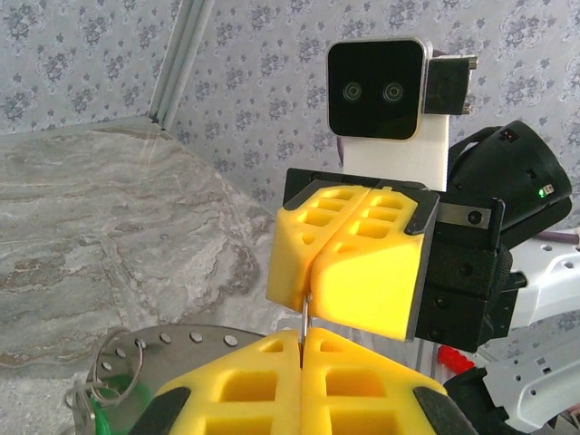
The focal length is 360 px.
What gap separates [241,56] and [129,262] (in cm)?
47.8

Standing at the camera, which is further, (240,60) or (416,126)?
(240,60)

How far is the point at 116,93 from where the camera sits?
0.705m

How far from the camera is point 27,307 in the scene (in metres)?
0.371

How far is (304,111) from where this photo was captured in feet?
2.352

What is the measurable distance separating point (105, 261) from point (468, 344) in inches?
17.48

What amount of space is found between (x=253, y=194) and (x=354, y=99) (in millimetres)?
678

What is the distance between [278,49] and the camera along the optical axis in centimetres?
69.2

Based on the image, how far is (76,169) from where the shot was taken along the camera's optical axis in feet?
1.820

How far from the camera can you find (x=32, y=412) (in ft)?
1.019

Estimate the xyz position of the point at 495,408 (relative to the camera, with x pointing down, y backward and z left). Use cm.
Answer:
(21.0, -38.8, -22.2)

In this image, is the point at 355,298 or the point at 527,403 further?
the point at 527,403

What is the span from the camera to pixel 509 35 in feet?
1.796

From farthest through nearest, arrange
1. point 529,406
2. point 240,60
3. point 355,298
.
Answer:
point 240,60 > point 529,406 > point 355,298

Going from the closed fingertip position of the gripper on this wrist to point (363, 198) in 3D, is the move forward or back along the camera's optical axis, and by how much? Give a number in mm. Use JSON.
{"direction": "forward", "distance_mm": 43}

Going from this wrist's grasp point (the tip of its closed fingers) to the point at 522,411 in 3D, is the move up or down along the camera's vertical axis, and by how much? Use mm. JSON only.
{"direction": "down", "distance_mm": 171}

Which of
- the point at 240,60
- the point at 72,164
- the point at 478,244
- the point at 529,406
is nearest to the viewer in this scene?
the point at 478,244

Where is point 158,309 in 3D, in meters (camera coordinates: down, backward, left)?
(0.115, -0.445, 0.171)

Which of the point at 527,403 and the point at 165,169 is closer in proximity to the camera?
the point at 527,403

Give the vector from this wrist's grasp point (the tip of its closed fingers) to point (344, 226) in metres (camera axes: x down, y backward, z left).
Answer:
(-0.032, -0.021, -0.015)

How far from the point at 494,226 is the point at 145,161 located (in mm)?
631

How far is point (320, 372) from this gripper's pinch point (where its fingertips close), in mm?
25

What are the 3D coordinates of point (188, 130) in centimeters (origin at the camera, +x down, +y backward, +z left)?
(-20.6, -84.1, 25.2)

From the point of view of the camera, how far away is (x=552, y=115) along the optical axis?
561 millimetres

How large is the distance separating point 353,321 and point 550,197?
0.188 meters

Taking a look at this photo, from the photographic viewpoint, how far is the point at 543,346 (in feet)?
1.294

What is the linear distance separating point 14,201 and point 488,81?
725 mm
